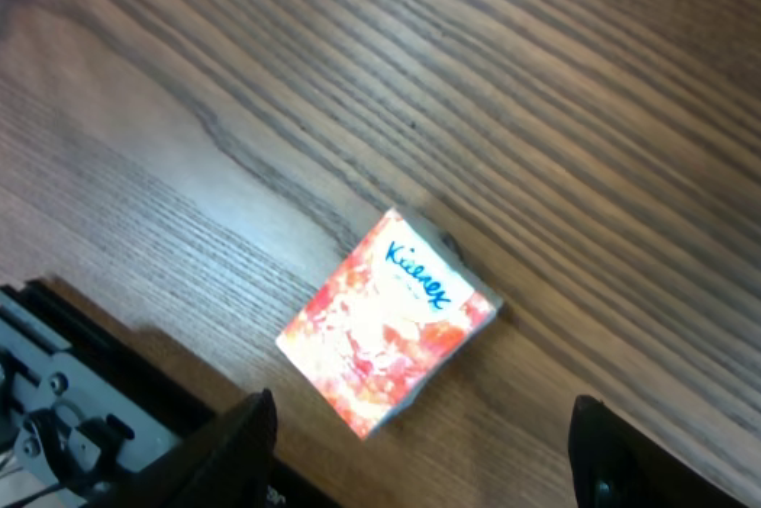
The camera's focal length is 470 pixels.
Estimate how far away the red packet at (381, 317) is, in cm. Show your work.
Actual span: about 5.1 cm
Edge pixels: (335, 271), (434, 369)
Span in pixels = sqrt((434 - 335)^2 + (369 - 271)^2) = 139 px
Depth = focal length * actual span / span in pixels = 470 * 5.1 / 139 = 17.2 cm
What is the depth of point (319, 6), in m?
0.190
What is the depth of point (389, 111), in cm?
18.9
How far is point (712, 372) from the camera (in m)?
0.174
